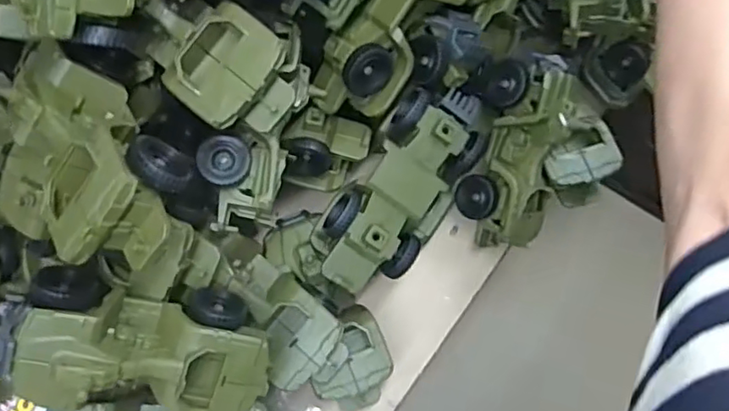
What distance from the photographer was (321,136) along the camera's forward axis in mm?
548

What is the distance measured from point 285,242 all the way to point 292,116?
126 millimetres

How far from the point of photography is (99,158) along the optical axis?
353mm

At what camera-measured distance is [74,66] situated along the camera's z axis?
401mm

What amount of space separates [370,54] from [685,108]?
9.59 inches

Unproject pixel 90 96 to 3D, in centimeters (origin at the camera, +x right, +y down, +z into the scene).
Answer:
(-19.8, -7.9, 41.5)

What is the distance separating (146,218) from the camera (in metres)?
0.377

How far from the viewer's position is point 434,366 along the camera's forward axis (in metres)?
1.446

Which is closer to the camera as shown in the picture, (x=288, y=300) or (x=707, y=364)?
(x=707, y=364)

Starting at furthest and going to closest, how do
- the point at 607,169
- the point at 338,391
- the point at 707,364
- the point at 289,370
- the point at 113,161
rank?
the point at 607,169
the point at 338,391
the point at 289,370
the point at 113,161
the point at 707,364

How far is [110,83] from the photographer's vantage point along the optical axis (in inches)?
16.36

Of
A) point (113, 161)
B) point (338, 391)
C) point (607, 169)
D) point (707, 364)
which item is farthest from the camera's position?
point (607, 169)

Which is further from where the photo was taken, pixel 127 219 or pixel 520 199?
pixel 520 199

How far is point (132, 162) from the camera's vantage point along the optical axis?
0.377m

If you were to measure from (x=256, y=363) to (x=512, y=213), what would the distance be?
0.948 feet

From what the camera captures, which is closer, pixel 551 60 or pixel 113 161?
pixel 113 161

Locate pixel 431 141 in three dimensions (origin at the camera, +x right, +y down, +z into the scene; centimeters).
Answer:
(5.9, -5.7, 54.1)

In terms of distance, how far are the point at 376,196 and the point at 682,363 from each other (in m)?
0.316

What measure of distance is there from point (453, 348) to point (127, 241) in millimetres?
1148

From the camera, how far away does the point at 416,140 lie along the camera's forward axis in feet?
1.778

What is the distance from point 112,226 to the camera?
355mm

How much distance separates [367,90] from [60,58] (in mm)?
242

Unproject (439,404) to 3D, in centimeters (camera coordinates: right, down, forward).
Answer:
(17.5, 46.8, 141.8)
